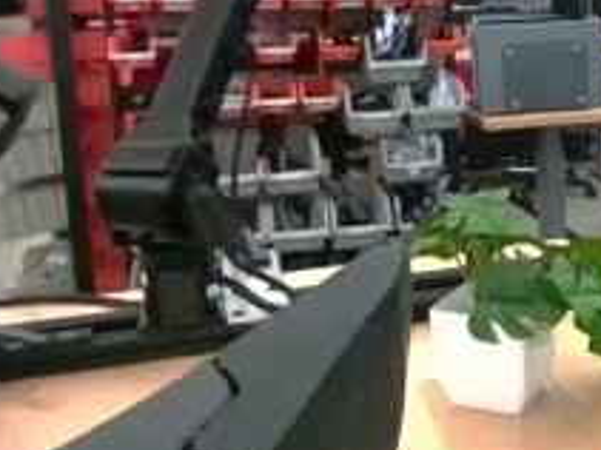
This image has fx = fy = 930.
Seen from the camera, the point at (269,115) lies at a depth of 2.36 meters.
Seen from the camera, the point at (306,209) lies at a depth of 2.46 meters.
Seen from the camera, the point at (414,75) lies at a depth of 2.29 meters.
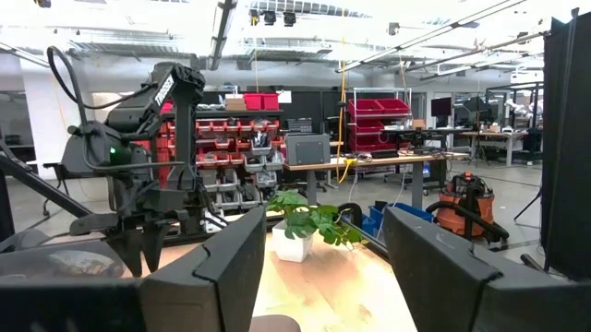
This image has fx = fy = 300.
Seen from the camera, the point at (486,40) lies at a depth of 4.75 meters.
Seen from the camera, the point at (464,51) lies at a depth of 4.91 meters.
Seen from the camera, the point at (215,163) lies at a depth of 2.29 meters.
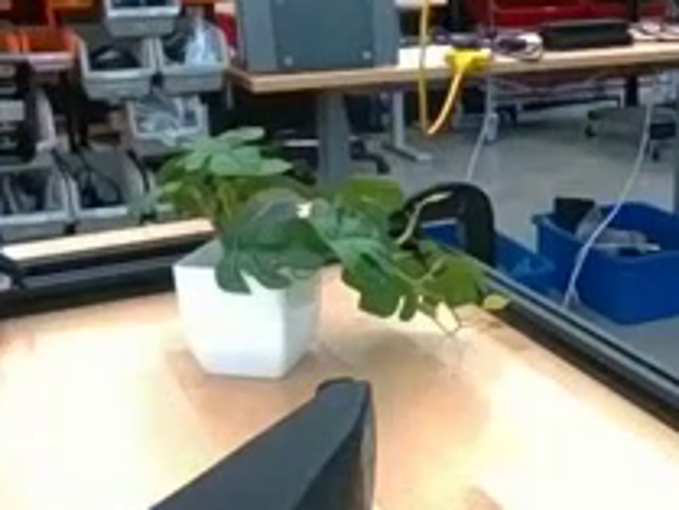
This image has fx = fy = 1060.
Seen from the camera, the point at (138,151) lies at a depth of 2.39 meters.
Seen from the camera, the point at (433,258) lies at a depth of 0.63 meters.
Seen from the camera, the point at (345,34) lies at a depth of 2.36 meters.
